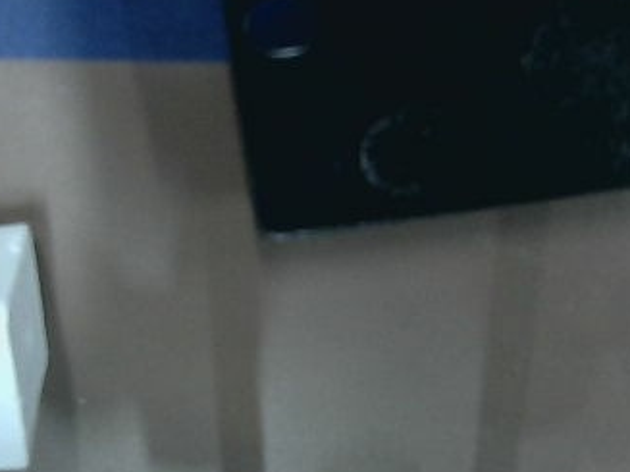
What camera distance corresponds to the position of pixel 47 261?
0.436ft

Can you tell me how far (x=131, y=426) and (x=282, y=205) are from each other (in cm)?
4.9

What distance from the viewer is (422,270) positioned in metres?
0.140

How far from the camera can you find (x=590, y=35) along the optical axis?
11.9cm

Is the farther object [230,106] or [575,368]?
[575,368]

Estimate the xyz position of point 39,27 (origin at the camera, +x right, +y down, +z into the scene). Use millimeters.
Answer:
(-36, -27, 121)

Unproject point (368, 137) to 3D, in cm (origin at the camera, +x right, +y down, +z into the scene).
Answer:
(0.7, -1.3, 12.0)

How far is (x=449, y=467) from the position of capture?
15.6cm

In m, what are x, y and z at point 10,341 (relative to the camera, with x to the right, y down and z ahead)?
(-0.038, 0.013, 0.110)

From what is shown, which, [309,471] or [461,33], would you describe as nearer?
[461,33]

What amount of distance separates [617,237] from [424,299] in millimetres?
32

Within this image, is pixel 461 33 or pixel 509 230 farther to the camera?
pixel 509 230

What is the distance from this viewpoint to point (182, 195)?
0.131 metres

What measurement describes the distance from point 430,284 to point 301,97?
0.040 meters

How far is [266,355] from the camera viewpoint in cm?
14.3

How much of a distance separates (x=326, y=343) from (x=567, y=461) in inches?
2.02

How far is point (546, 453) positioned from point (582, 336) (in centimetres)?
2.4

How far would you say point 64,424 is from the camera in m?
0.143

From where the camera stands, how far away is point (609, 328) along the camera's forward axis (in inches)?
5.85

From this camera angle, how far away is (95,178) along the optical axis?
0.129 metres
